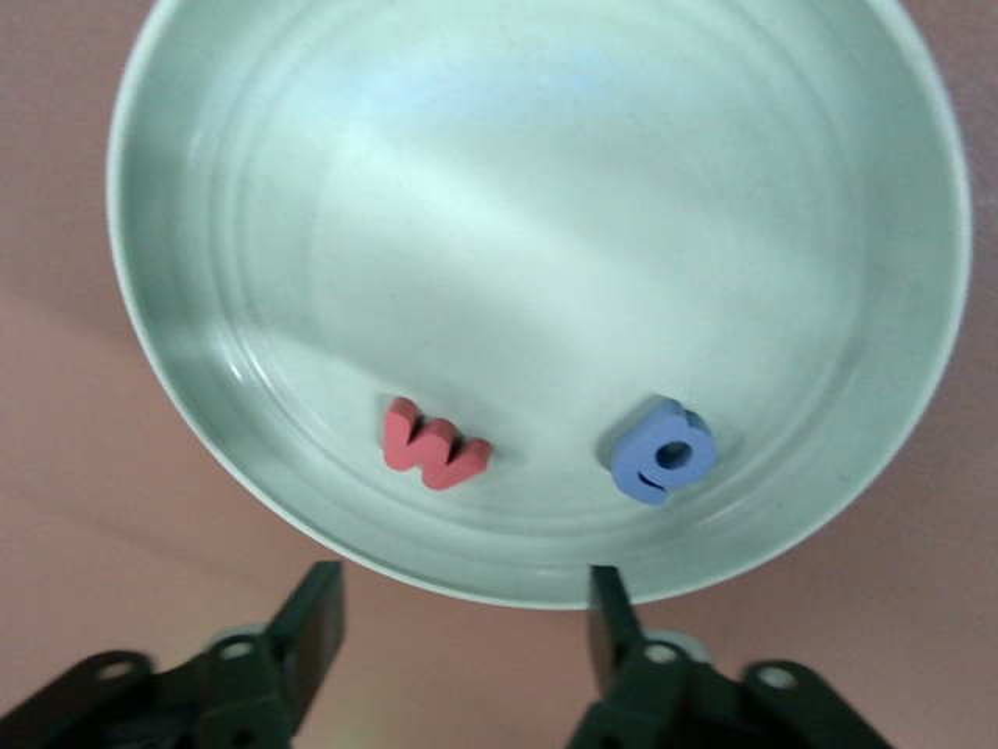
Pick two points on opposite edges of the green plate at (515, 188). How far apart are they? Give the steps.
True span ≈ 19.5 cm
Edges: (127, 305), (962, 305)
Span in pixels = 962 − 127 = 835 px
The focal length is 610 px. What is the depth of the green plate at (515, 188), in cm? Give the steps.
Depth = focal length × true span ÷ span in pixels = 610 × 19.5 ÷ 835 = 14.2 cm
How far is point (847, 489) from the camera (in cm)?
15.7
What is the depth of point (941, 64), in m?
0.126
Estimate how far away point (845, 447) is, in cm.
15.7
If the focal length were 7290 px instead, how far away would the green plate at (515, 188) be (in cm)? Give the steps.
Depth = focal length × true span ÷ span in pixels = 7290 × 19.5 ÷ 835 = 170.2 cm
